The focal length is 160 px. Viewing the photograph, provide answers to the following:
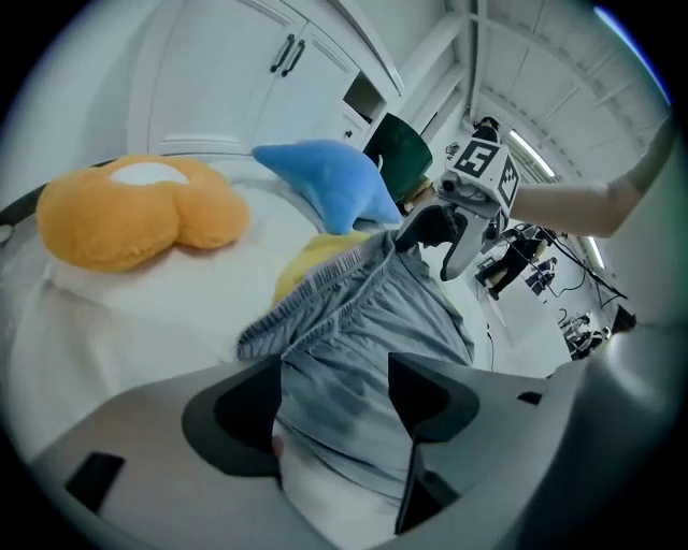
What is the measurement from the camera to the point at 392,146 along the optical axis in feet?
3.085

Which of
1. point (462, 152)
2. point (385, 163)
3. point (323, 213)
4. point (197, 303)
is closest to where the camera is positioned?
point (197, 303)

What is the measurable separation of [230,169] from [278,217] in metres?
0.234

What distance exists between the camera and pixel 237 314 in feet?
0.449

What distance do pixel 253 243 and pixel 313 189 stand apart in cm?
15.8

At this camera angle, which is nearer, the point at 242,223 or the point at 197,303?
the point at 197,303

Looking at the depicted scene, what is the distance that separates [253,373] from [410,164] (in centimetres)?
142.6

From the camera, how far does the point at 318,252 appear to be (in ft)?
0.764

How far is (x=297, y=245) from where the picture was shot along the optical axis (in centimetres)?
24.4

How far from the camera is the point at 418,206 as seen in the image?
0.761 ft

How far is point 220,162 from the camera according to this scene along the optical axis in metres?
0.318

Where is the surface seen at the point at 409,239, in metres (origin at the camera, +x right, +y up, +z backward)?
(0.105, 0.060, -0.236)

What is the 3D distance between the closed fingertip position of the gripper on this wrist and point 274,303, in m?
0.096

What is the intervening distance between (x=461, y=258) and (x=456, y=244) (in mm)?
20

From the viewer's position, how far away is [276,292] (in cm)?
17.2

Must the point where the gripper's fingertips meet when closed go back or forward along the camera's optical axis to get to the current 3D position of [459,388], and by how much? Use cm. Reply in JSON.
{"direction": "back", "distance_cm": 6.8}

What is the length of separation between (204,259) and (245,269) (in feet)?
0.161

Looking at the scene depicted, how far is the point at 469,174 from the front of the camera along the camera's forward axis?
0.153 meters

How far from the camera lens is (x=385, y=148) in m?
0.978

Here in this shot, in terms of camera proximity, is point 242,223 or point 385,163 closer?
point 242,223

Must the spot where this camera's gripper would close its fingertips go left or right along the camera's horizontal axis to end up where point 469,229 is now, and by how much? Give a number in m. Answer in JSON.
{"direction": "right", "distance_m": 0.146}

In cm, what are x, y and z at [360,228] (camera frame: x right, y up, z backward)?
(4.9, 12.4, -39.5)

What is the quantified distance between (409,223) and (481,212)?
0.102 meters

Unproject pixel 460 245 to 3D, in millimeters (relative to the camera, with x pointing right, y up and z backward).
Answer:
(139, 37, -162)

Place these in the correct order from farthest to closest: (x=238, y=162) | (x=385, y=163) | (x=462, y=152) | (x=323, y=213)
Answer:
(x=385, y=163) → (x=238, y=162) → (x=323, y=213) → (x=462, y=152)

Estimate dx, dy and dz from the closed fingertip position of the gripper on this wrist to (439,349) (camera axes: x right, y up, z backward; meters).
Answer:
(0.100, -0.026, -0.044)

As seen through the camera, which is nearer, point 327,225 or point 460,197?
point 460,197
